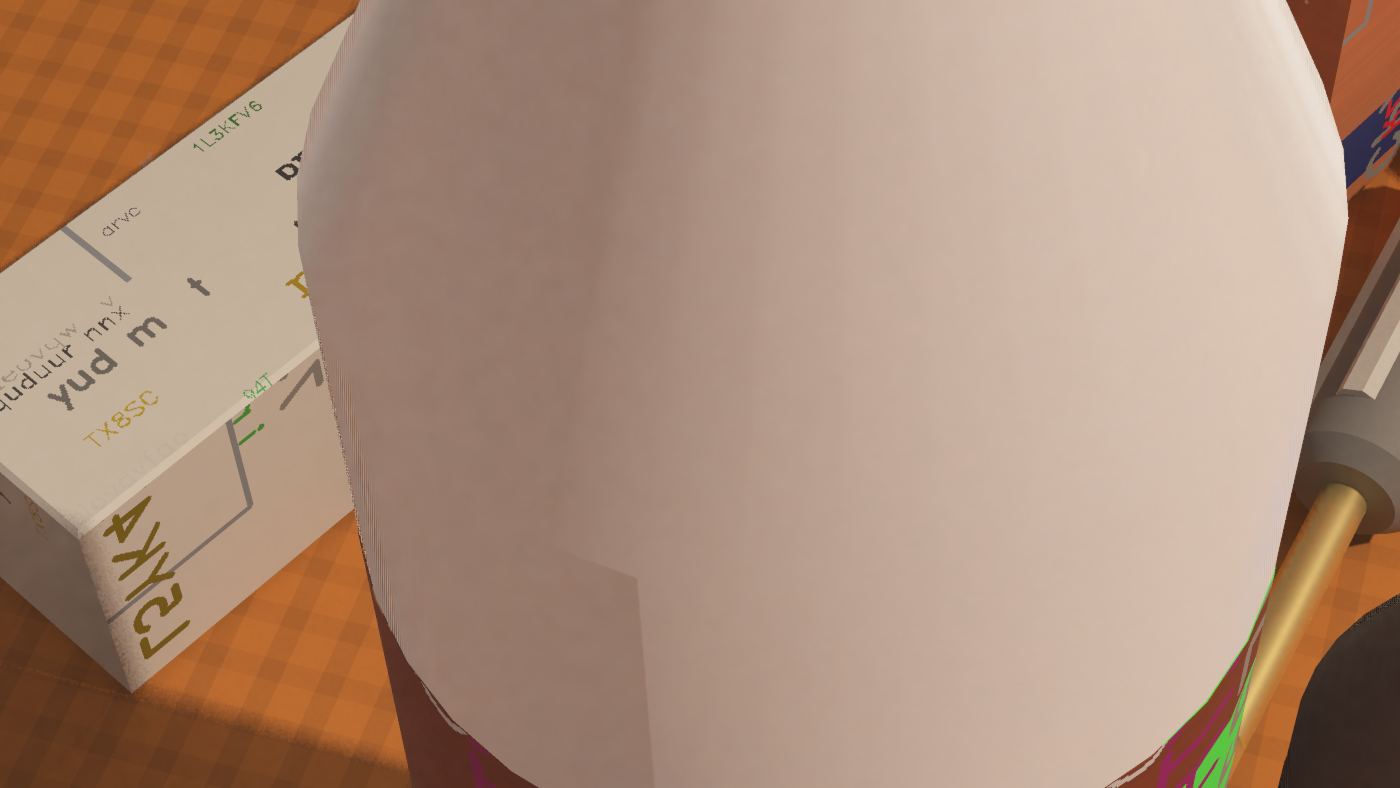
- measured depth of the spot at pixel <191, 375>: 39 centimetres
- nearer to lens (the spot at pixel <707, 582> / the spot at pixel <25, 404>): the spot at pixel <707, 582>
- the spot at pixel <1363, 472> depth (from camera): 40 centimetres
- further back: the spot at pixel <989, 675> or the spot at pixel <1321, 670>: the spot at pixel <1321, 670>
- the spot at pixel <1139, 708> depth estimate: 22 centimetres
